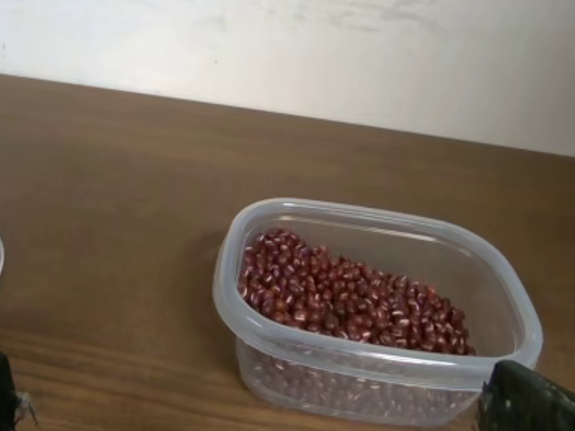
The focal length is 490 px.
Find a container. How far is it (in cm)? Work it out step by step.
Pixel: (316, 374)
Edge pixels: (215, 293), (541, 339)
Size in pixels = √((541 − 215)² + (339 − 293)²) = 329 px
Real size ≈ 15.3 cm
Depth = focal length × real size / size in pixels = 490 × 15.3 / 329 = 22.8 cm
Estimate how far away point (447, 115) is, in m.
0.590
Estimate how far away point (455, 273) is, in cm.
29.7
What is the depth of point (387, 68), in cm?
56.9
